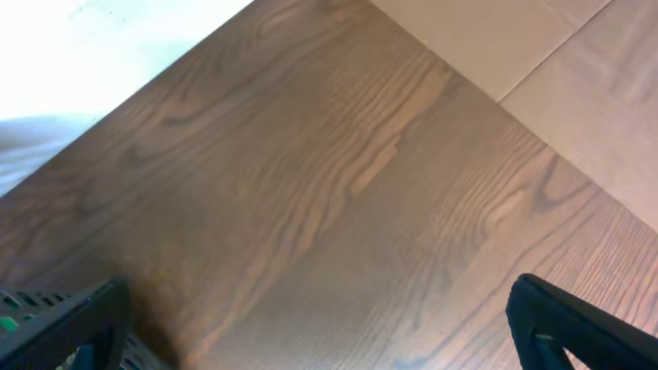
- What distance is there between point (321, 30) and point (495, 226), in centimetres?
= 41.4
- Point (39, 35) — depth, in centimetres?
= 35.4
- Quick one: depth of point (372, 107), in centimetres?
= 52.3
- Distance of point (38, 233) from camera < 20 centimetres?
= no
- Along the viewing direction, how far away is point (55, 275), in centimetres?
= 43.8
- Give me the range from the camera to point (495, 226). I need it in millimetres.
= 486
